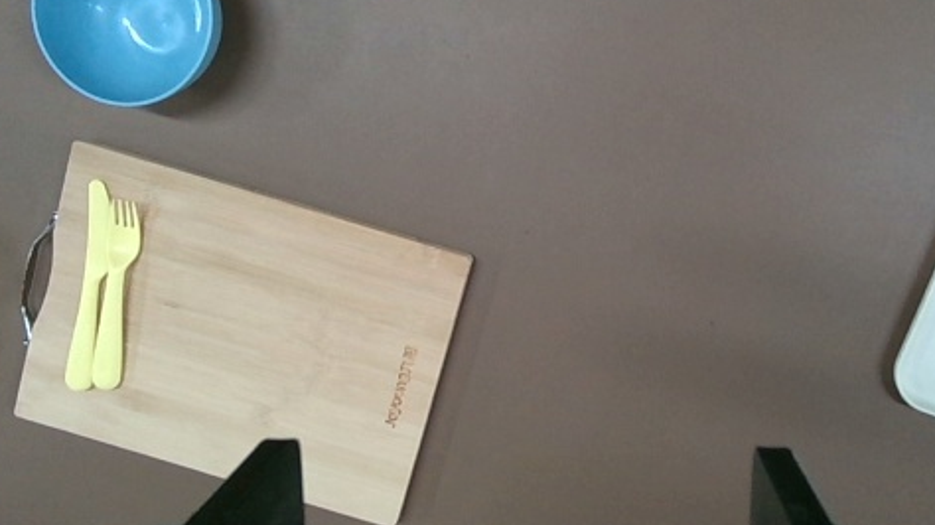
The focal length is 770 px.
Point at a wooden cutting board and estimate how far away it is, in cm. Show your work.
Position in the image: (287, 320)
Endpoints: (50, 280), (432, 392)
Size in the image = √((432 - 50)² + (392 - 280)²) = 398 px
Actual size ≈ 32.4 cm
Distance from the camera = focal length · actual size / size in the image = 770 · 32.4 / 398 = 62.7 cm
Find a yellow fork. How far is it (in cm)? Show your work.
Position in the image: (125, 229)
Endpoints: (106, 386), (129, 202)
Size in the image = √((129 - 106)² + (386 - 202)²) = 185 px
Actual size ≈ 15.3 cm
Distance from the camera = focal length · actual size / size in the image = 770 · 15.3 / 185 = 63.7 cm
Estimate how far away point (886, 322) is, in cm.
62.1
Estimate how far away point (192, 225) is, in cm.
60.9
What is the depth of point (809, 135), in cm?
60.7
